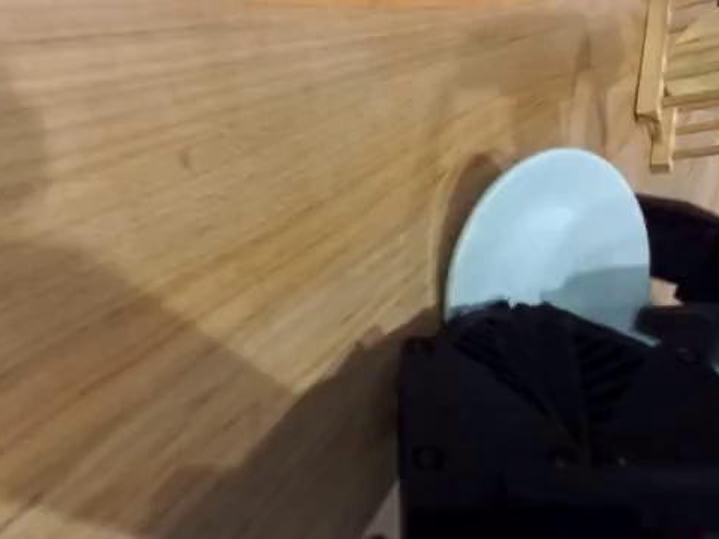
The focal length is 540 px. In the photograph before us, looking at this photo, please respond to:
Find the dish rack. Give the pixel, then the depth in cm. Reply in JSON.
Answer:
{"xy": [652, 69], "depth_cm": 41.7}

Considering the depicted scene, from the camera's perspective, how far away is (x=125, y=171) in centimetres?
10.4

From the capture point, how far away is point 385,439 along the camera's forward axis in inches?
6.62

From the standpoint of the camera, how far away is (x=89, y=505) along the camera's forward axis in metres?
0.099

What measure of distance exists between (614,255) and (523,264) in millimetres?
42

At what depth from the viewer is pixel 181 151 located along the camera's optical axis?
0.113 m

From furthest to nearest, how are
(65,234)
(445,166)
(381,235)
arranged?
1. (445,166)
2. (381,235)
3. (65,234)

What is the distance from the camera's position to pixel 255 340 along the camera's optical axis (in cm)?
12.8

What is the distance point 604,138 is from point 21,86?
340 millimetres

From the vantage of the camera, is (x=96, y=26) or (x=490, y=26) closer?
(x=96, y=26)

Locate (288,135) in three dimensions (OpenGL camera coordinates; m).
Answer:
(-0.017, 0.033, -0.135)

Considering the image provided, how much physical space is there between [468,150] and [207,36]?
0.115 m

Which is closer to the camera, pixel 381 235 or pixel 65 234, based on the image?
pixel 65 234

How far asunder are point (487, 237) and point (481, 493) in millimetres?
106

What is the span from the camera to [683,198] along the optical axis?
59.5 centimetres

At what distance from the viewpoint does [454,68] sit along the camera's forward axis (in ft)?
0.651

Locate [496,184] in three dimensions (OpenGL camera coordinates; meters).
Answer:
(0.049, 0.030, -0.192)

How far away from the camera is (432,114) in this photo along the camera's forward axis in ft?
0.613
